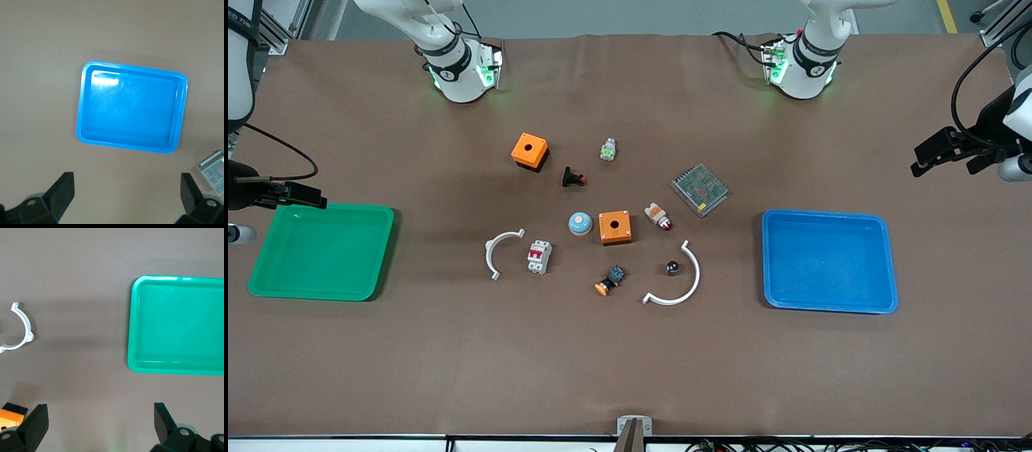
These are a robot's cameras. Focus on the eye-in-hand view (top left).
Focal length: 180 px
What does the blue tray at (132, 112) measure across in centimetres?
~33.2 cm
